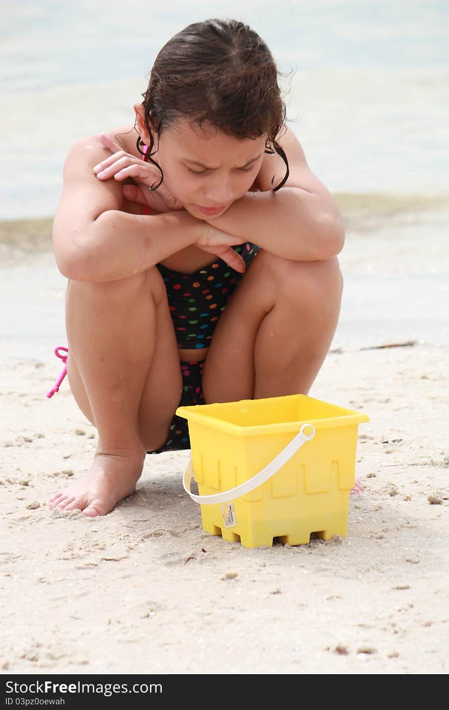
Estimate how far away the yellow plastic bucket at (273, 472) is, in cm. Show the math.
Opposite edges: (178, 415), (367, 416)
True size ≈ 22.4 cm
Size in pixels = √((367 - 178)² + (416 - 415)²) = 189 px
Focal length ≈ 2580 px
Depth = focal length · true size / size in pixels = 2580 · 22.4 / 189 = 305.8 cm
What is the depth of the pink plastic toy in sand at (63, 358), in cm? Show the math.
Opposite edges: (60, 345), (51, 397)
True size ≈ 7.1 cm
Size in pixels = √((60 - 51)² + (397 - 345)²) = 53 px
Depth = focal length · true size / size in pixels = 2580 · 7.1 / 53 = 345.6 cm
